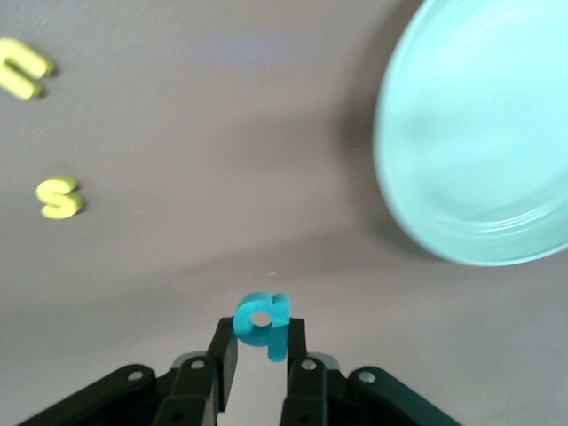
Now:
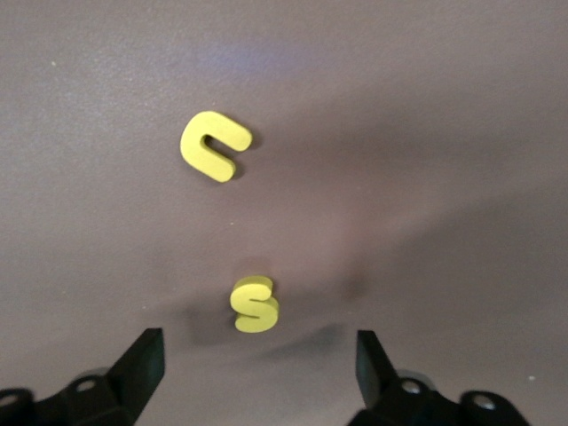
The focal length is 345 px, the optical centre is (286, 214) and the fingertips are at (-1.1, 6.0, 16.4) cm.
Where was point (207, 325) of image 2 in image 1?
[21, 211]
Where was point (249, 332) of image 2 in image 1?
[53, 217]
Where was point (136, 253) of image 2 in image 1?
out of view
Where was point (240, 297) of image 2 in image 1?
[44, 190]
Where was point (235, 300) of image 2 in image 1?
[40, 192]
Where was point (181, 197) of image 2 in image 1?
out of view
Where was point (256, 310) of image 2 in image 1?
[59, 200]
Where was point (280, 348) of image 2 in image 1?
[83, 233]
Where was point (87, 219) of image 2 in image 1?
out of view
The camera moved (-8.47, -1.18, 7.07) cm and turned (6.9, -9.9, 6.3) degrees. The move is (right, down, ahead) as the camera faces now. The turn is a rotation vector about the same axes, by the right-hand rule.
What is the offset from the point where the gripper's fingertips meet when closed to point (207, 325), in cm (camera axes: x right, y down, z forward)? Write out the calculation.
Same point in image 1: (21, 211)
Lens distortion: small
With the camera's turn undone = (21, 211) rotated by (-6.9, 9.9, -6.3) degrees = (106, 274)
Disparity in x = 106 - 207 = -101 px
Pixels from centre = 106 - 286 = -180 px
Depth = (focal length * move right - pixels from centre * move ahead) / disparity = (345 * (-8.47) - (-180) * 7.07) / (-101) = (-2922.15 - (-1272.6)) / (-101) = -1649.55 / (-101) = 16.3 cm
Right of the camera = (x - centre x) * depth / focal length = (207 - 286) * 16.3 / 345 = -3.7 cm
Down from the camera = (y - centre y) * depth / focal length = (325 - 214) * 16.3 / 345 = 5.2 cm
Offset = (right, down, depth) - fingertips = (-3.7, 5.2, 16.3) - (-1.1, 6.0, 16.4) = (-2.6, -0.8, -0.1) cm
Would the fingertips close on that exact spot? maybe
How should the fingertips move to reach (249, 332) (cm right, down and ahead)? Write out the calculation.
Same point in image 1: (53, 217)
Lens distortion: small
With the camera's turn undone = (53, 217) rotated by (-6.9, 9.9, -6.3) degrees = (133, 277)
Disparity in x = 133 - 249 = -116 px
Pixels from centre = 133 - 286 = -153 px
Depth = (focal length * move right - pixels from centre * move ahead) / disparity = (345 * (-8.47) - (-153) * 7.07) / (-116) = (-2922.15 - (-1081.71)) / (-116) = -1840.44 / (-116) = 15.9 cm
Right of the camera = (x - centre x) * depth / focal length = (249 - 286) * 15.9 / 345 = -1.7 cm
Down from the camera = (y - centre y) * depth / focal length = (332 - 214) * 15.9 / 345 = 5.4 cm
Offset = (right, down, depth) - fingertips = (-1.7, 5.4, 15.9) - (-1.1, 6.0, 16.4) = (-0.6, -0.6, -0.5) cm
Would the fingertips close on that exact spot? yes
